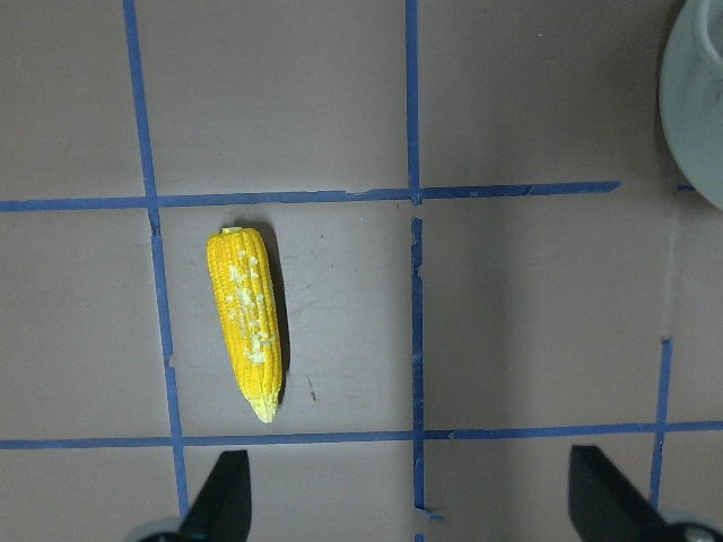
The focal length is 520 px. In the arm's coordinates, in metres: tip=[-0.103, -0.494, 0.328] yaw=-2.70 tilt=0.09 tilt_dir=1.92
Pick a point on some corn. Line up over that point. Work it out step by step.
Corn: at (247, 321)
Spot straight below the gripper: (380, 265)
Error right in the image ≈ -0.117 m
Error up in the image ≈ -0.042 m
Image right, in the arm's axes = (cos(yaw), sin(yaw)) = (cos(-2.70), sin(-2.70)) = (-0.904, -0.427)
Image up, in the arm's axes = (-sin(yaw), cos(yaw)) = (0.427, -0.904)
Move = error right × image right + error up × image up = -0.117 × (-0.904, -0.427) + (-0.042) × (0.427, -0.904) = (0.088, 0.088) m
Target = tip + move = (-0.103, -0.494) + (0.088, 0.088) = (-0.015, -0.406) m
Distance to move = √(0.088² + 0.088²) = 0.124 m
Lined up before moving (within 0.02 m)? 0.124 ≥ 0.02, so no
